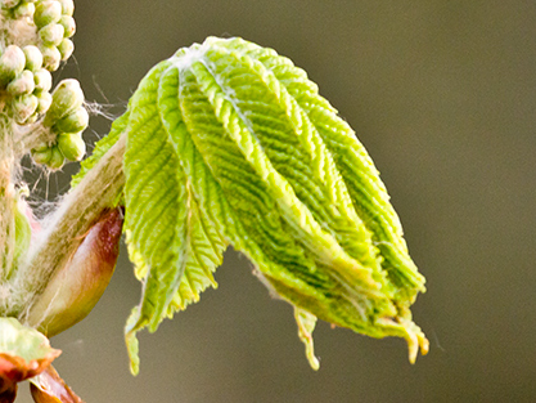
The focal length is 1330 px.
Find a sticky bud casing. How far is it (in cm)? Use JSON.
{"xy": [80, 278], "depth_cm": 16.7}
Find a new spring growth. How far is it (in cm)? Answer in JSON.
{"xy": [8, 14], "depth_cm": 16.1}
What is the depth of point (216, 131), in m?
0.15
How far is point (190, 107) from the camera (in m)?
0.15
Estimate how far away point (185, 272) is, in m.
0.15
